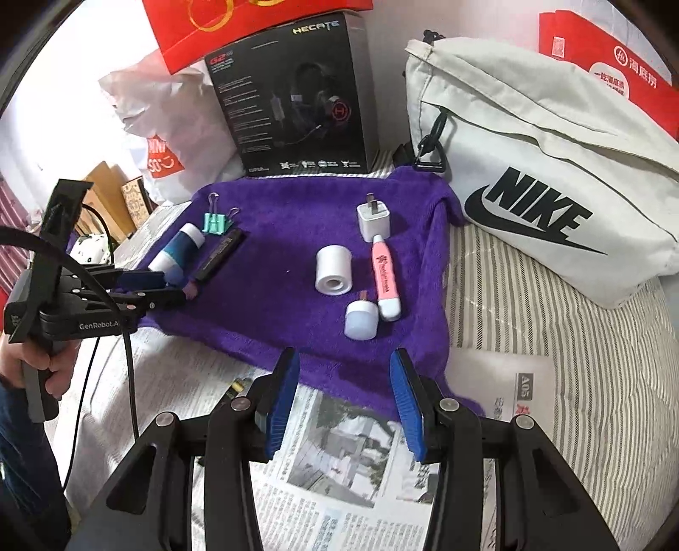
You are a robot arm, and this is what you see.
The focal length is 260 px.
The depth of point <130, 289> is 20 cm.
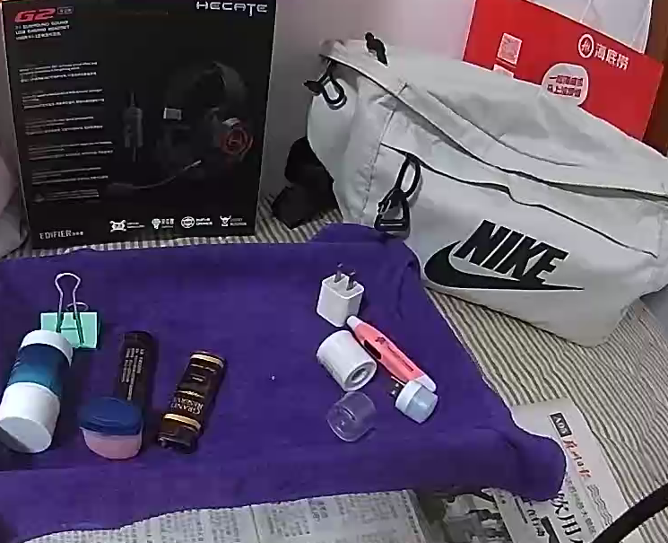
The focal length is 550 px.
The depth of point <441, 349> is 40 cm.
